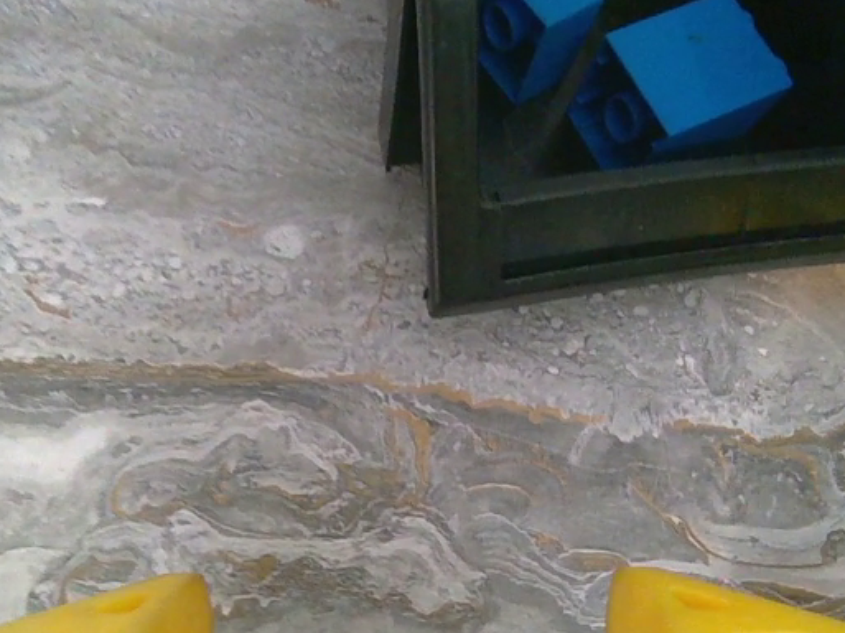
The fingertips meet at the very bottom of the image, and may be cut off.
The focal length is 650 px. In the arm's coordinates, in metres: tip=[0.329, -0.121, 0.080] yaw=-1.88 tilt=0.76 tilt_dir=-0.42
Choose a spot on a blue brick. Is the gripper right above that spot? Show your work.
Blue brick: at (682, 78)
Spot straight below the gripper: (378, 593)
Gap right in the picture ~ 0.073 m
Gap up in the picture ~ 0.121 m
Picture right, in the arm's axes = (cos(yaw), sin(yaw)) = (cos(-1.88), sin(-1.88)) = (-0.304, -0.953)
Picture up, in the arm's axes = (-sin(yaw), cos(yaw)) = (0.953, -0.304)
Move = gap right * picture right + gap up * picture up = 0.073 * (-0.304, -0.953) + 0.121 * (0.953, -0.304) = (0.093, -0.106) m
Goal = tip + move = (0.329, -0.121) + (0.093, -0.106) = (0.422, -0.227) m
Length of the move = sqrt(0.093**2 + (-0.106)**2) = 0.141 m
Lined up (within 0.02 m)? 0.141 >= 0.02, so no
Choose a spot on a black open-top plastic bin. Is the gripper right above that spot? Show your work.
Black open-top plastic bin: at (529, 223)
Spot straight below the gripper: (378, 593)
Gap right in the picture ~ 0.029 m
Gap up in the picture ~ 0.074 m
Picture right, in the arm's axes = (cos(yaw), sin(yaw)) = (cos(-1.88), sin(-1.88)) = (-0.304, -0.953)
Picture up, in the arm's axes = (-sin(yaw), cos(yaw)) = (0.953, -0.304)
Move = gap right * picture right + gap up * picture up = 0.029 * (-0.304, -0.953) + 0.074 * (0.953, -0.304) = (0.062, -0.050) m
Goal = tip + move = (0.329, -0.121) + (0.062, -0.050) = (0.391, -0.171) m
Length of the move = sqrt(0.062**2 + (-0.050)**2) = 0.080 m
Lined up (within 0.02 m)? 0.080 >= 0.02, so no
